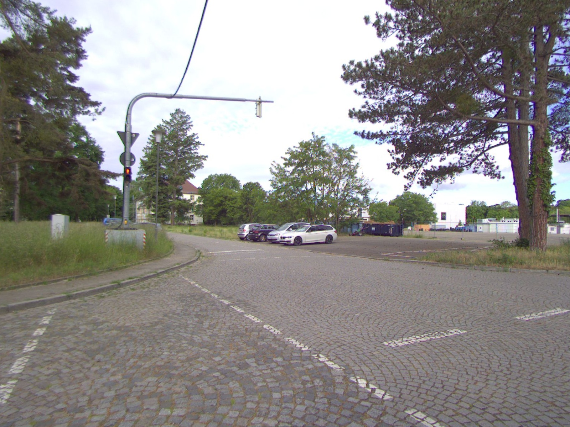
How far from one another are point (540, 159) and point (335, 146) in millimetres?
21509

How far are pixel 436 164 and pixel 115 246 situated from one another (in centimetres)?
1898

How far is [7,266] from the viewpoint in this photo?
8070 millimetres

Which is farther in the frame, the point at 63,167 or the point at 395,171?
the point at 63,167

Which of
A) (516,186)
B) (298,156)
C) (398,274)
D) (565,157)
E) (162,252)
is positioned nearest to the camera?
(398,274)

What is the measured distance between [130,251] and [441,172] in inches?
699

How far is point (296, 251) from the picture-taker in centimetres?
1703

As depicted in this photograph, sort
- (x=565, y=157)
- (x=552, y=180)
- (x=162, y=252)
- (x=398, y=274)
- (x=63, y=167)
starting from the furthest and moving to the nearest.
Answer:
1. (x=63, y=167)
2. (x=565, y=157)
3. (x=552, y=180)
4. (x=162, y=252)
5. (x=398, y=274)

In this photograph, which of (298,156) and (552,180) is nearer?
(552,180)

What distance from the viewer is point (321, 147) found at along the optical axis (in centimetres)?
3512

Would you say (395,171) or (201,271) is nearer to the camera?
(201,271)

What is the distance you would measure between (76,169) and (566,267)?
26980 millimetres

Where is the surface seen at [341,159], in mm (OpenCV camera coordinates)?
(6143, -5686, 38331)

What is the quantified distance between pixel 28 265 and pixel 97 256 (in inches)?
91.8

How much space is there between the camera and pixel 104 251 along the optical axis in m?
11.3

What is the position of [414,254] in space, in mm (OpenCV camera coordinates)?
(5554, 1683, 15073)

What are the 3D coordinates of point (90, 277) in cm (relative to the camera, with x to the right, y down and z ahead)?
(-485, 154, 873)

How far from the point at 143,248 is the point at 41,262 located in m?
4.62

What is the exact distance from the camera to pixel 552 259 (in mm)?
12853

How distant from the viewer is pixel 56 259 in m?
9.29

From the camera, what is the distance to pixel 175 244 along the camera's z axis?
19850 millimetres

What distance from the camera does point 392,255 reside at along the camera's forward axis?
1562 cm

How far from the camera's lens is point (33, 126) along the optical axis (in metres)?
10.0
